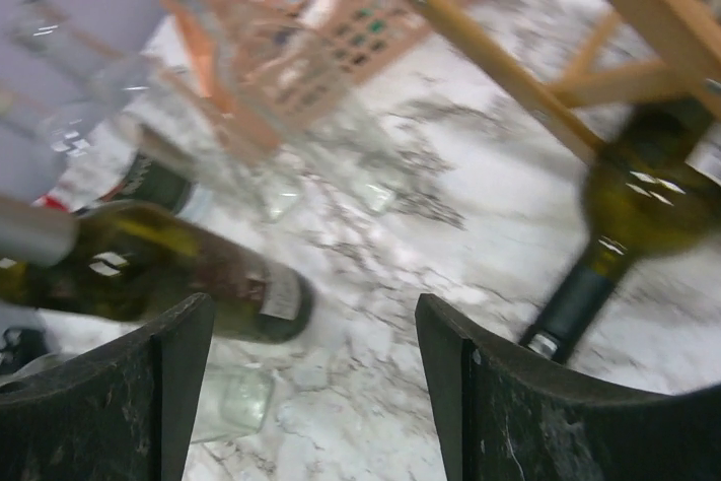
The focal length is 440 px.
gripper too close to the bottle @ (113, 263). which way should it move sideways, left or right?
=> right
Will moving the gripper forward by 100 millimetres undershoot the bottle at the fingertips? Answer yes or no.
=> no
